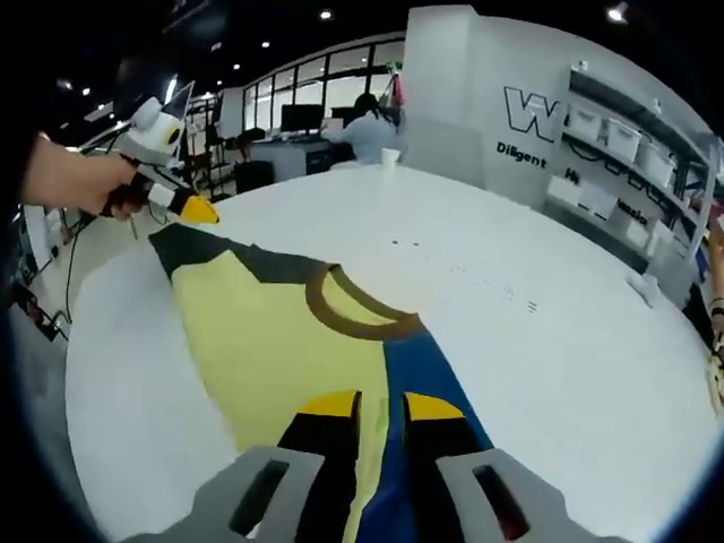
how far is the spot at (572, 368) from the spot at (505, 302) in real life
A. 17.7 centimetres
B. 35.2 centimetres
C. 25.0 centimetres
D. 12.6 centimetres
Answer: D. 12.6 centimetres
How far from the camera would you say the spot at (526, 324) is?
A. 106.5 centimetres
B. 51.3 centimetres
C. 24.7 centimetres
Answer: C. 24.7 centimetres
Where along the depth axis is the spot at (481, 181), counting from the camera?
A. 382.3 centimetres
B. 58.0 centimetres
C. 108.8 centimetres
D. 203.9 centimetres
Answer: C. 108.8 centimetres
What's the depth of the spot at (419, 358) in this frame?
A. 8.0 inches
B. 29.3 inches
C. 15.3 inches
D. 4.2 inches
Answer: A. 8.0 inches
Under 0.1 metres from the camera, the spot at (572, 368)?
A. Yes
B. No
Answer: B. No
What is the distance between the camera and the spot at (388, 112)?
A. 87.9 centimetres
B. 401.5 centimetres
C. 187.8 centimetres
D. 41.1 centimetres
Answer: C. 187.8 centimetres
